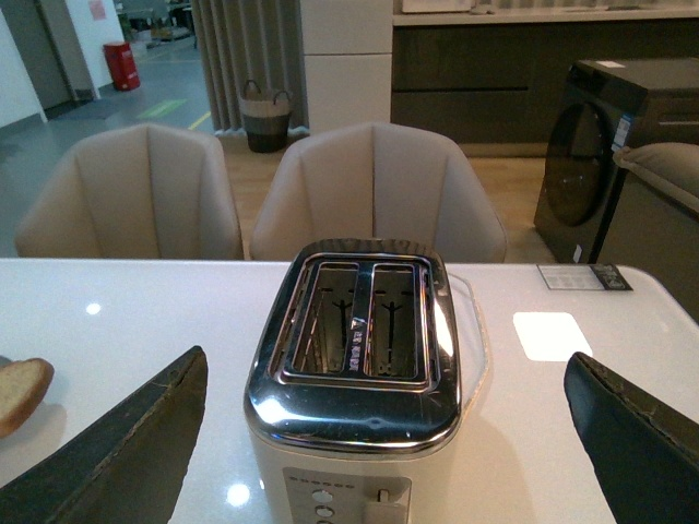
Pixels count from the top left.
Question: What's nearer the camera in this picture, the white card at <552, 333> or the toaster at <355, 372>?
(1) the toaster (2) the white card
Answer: 1

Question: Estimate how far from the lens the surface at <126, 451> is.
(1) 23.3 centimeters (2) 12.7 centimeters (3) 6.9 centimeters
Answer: 3

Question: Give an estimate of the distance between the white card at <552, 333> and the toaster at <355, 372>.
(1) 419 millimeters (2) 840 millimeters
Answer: 1

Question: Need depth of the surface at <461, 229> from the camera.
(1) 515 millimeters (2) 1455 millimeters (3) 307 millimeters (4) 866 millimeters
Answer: 4

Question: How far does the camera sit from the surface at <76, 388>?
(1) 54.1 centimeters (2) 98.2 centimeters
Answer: 1

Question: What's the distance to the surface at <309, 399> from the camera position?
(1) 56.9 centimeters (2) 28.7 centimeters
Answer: 2

